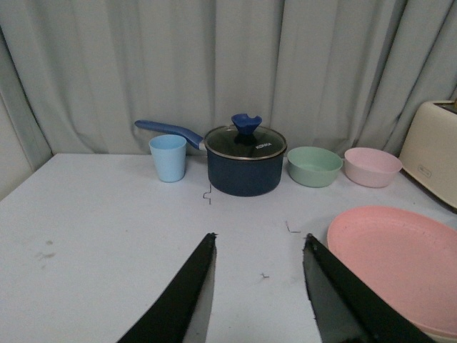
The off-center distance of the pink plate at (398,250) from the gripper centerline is 25.7 cm to the right.
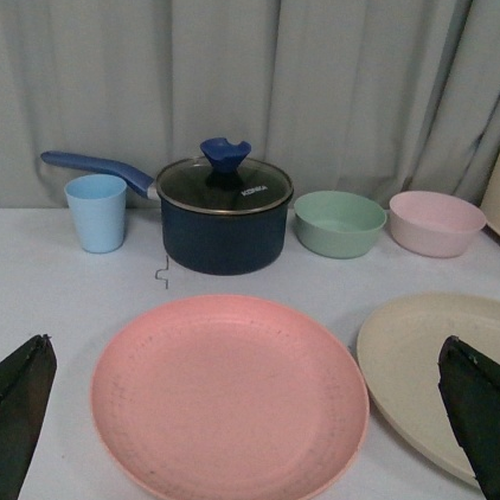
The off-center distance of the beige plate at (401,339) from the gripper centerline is 19.6 cm to the right.
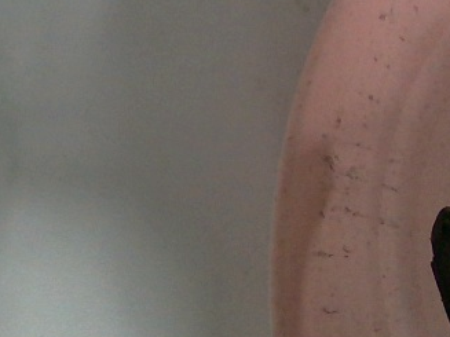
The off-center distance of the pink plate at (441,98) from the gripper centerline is 5.4 cm to the right.
